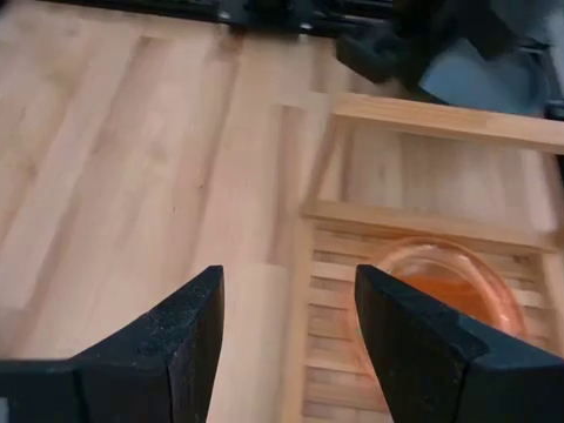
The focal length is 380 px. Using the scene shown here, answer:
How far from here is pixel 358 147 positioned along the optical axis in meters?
0.44

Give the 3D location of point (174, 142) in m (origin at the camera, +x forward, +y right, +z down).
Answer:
(0.425, -0.122, -0.078)

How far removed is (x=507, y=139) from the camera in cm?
24.6

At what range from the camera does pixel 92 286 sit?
344 mm

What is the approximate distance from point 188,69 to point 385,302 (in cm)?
46.2

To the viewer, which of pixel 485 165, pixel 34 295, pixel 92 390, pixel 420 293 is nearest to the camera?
pixel 92 390

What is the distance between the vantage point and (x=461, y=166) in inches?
17.52

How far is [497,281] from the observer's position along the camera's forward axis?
371mm

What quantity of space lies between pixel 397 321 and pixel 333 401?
0.880 feet

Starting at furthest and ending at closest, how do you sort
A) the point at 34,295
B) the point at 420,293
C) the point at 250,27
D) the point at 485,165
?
the point at 250,27, the point at 485,165, the point at 34,295, the point at 420,293

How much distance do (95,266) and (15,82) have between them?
27.5cm

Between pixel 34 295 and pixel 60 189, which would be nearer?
pixel 34 295

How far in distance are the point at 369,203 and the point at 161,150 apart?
234 mm

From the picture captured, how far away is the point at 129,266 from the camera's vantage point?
1.166 feet

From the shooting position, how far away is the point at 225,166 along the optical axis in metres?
0.42

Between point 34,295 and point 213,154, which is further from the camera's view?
point 213,154

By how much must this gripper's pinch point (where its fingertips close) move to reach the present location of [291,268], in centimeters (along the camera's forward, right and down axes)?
(26.1, 0.5, 3.6)

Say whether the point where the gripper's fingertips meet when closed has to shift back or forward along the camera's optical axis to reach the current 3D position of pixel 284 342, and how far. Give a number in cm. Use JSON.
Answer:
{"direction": "forward", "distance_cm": 22.9}

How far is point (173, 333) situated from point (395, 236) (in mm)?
342

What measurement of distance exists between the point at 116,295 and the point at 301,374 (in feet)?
0.59

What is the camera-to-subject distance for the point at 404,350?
3.14 inches

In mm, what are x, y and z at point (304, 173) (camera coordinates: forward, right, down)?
(421, 24, -42)

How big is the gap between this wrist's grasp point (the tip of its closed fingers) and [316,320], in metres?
0.25

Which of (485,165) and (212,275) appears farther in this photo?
(485,165)

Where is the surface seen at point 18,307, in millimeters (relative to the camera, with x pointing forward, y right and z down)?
(328, -239, 87)

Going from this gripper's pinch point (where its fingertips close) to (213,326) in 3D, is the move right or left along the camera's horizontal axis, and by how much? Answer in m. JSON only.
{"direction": "left", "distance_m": 0.019}

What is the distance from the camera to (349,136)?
44.9cm
